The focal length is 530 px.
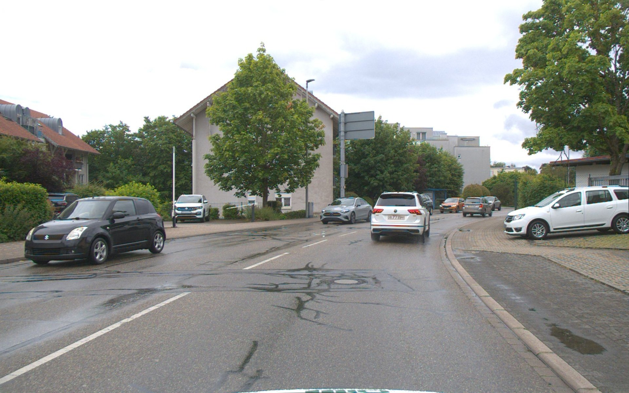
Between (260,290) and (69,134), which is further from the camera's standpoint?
(69,134)

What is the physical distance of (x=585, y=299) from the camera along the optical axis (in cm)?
770

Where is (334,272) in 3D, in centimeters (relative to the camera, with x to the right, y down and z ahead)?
(30, 153, 1064)

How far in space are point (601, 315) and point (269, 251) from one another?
907cm

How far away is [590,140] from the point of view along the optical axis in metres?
22.8

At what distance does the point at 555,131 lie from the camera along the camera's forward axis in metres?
21.7

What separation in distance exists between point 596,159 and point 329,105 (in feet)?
71.3

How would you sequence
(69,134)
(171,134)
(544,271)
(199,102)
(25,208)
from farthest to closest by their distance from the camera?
(171,134), (69,134), (199,102), (25,208), (544,271)

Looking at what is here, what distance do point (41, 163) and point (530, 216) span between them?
3001 centimetres

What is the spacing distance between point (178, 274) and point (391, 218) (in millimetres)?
8669

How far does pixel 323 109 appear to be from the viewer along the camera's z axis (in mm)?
45415

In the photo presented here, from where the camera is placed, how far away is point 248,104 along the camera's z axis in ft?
102

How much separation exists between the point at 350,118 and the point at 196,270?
91.3 feet

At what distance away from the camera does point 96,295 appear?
7913mm

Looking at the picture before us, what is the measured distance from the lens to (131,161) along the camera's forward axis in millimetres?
74653

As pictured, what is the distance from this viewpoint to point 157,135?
76.2 m

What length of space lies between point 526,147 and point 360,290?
16269 mm

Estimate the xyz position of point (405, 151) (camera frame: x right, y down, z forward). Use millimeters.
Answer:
(8281, -3836, 51189)

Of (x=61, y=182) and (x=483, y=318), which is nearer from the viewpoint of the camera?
(x=483, y=318)

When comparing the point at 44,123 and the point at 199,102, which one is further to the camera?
the point at 44,123

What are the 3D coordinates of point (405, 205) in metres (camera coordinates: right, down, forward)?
(2.75, 0.37, 17.03)

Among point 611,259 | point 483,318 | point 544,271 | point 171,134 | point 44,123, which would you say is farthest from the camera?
point 171,134

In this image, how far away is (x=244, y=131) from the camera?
31488 mm
